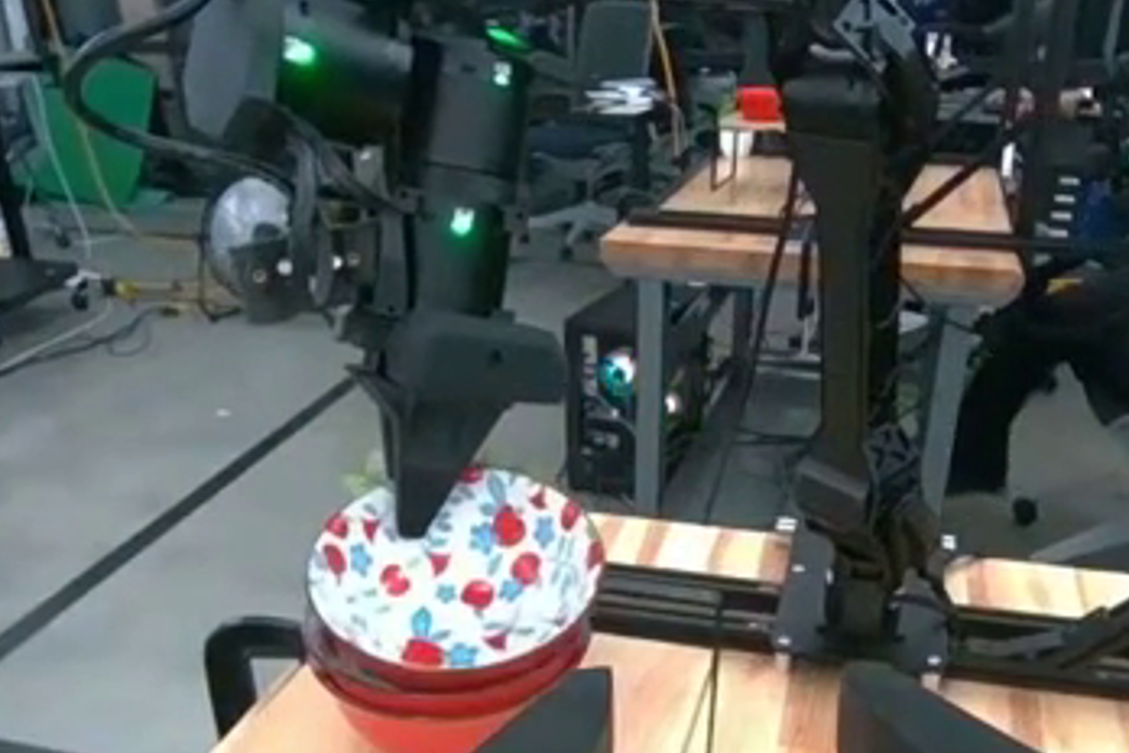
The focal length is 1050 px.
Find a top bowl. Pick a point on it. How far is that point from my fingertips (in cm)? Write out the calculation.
Where the fingertips would meet: at (737, 719), depth ~ 11.0 cm
Top bowl: at (462, 595), depth ~ 47.3 cm
Forward = object depth - fingertip depth = 47.3 - 11.0 = 36.3 cm
Right of the fingertips ~ -9.0 cm
Down from the fingertips ~ 0.8 cm
Total distance = sqrt(forward**2 + right**2 + down**2) = sqrt(36.3**2 + (-9.0)**2 + 0.8**2) = 37.4 cm
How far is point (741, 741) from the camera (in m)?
0.70
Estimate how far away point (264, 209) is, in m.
0.39
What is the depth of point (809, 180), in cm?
57.3
